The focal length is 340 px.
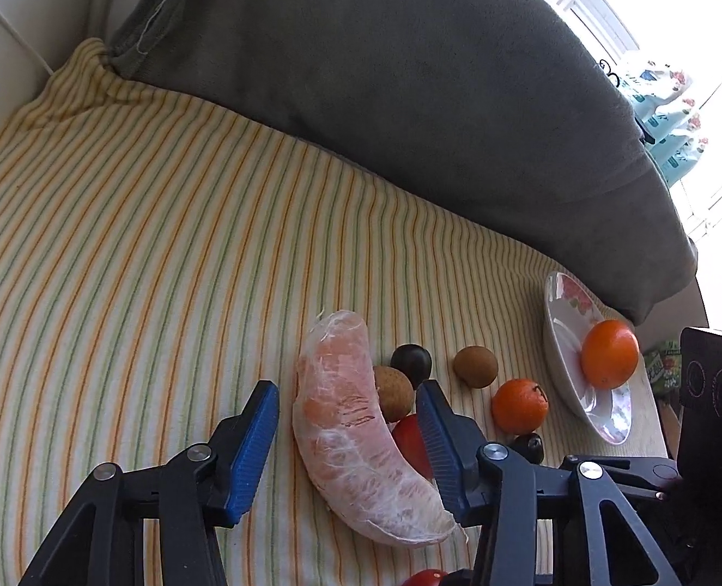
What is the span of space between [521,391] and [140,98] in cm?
30.3

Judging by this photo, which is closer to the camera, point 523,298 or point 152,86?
point 152,86

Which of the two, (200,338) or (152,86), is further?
(152,86)

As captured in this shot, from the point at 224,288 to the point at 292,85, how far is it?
15.3cm

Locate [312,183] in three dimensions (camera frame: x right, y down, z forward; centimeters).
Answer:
(-3.1, -7.1, 20.6)

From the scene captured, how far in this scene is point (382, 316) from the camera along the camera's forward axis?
0.19 meters

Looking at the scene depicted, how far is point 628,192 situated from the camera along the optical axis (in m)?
0.26

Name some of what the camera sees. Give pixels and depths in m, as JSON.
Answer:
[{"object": "striped cloth", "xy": [110, 244], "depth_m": 0.122}, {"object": "orange", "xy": [609, 353], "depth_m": 0.239}, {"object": "brown fruit", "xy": [394, 394], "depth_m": 0.141}, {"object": "flowered plate", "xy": [563, 315], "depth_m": 0.292}, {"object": "large tomato", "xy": [413, 446], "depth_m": 0.133}, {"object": "peeled pomelo wedge", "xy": [356, 429], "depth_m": 0.120}]

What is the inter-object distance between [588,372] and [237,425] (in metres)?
0.30

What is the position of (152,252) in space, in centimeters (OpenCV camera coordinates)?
(-9.6, -1.9, 13.3)

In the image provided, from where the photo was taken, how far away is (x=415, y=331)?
19.2 cm

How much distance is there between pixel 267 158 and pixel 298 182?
2.6 cm

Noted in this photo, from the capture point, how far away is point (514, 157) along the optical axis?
233 mm

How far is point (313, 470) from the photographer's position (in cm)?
11.0

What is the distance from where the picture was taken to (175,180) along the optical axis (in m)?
0.16

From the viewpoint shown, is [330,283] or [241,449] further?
[330,283]

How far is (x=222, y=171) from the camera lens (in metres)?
0.18

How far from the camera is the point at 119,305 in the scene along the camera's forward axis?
113 mm
